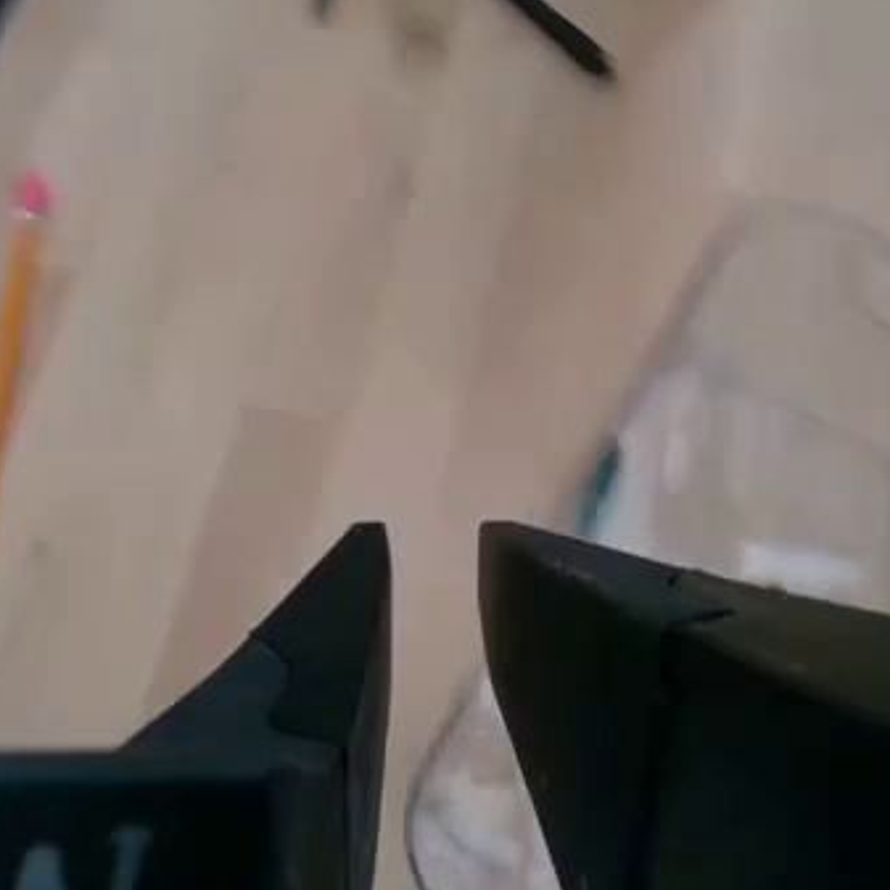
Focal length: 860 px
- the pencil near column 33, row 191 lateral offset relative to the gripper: 18 centimetres to the left
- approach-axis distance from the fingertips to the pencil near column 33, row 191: 34 centimetres
